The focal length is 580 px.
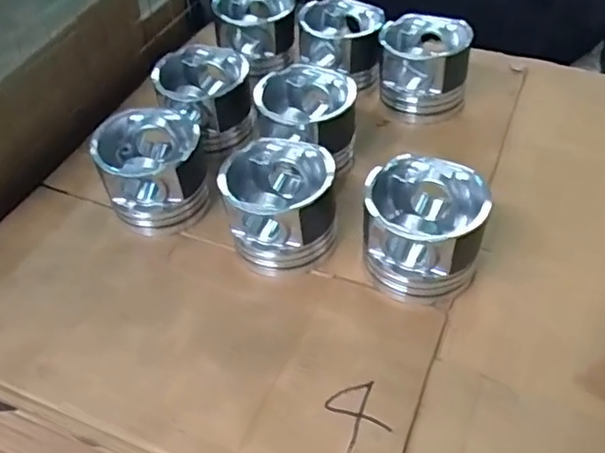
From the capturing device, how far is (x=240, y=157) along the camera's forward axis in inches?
23.96

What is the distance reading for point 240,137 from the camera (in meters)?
0.747

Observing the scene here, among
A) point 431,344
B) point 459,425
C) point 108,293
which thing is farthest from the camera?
point 108,293

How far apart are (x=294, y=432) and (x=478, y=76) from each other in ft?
1.927

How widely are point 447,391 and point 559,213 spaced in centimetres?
25.5

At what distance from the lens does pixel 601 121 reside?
2.326 feet

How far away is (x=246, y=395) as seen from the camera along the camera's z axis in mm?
503

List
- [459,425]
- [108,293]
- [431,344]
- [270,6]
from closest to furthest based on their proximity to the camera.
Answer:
1. [459,425]
2. [431,344]
3. [108,293]
4. [270,6]

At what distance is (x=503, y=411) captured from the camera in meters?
0.482

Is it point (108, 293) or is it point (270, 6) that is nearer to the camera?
point (108, 293)

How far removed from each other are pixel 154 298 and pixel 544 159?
477mm

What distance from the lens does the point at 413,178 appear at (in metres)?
0.570

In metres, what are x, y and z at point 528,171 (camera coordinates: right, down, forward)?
(0.266, -0.065, 0.679)

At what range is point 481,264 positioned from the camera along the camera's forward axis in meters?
0.595

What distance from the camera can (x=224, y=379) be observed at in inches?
20.30

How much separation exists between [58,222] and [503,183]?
1.695 ft

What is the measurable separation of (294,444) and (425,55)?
1.583 feet

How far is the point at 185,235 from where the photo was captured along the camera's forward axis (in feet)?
2.145

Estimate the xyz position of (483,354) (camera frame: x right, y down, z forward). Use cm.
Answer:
(16.4, 11.5, 52.0)

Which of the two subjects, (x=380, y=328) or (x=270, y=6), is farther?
(x=270, y=6)

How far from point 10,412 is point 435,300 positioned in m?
0.468

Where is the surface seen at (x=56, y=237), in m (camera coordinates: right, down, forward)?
(-0.274, 0.012, 0.642)

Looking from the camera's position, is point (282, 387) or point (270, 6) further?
point (270, 6)
